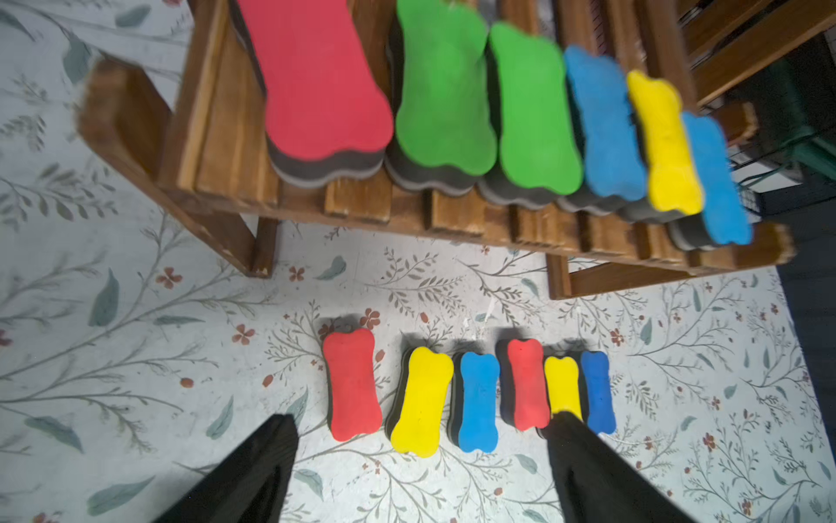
Prompt: Let me know the depth of the red eraser seen at x=353, y=385.
(A) 10.1 centimeters
(B) 4.9 centimeters
(C) 21.0 centimeters
(D) 43.7 centimeters
Response: C

Prompt: is the gripper right of the red eraser seen at x=353, y=385
(A) Yes
(B) No
Response: A

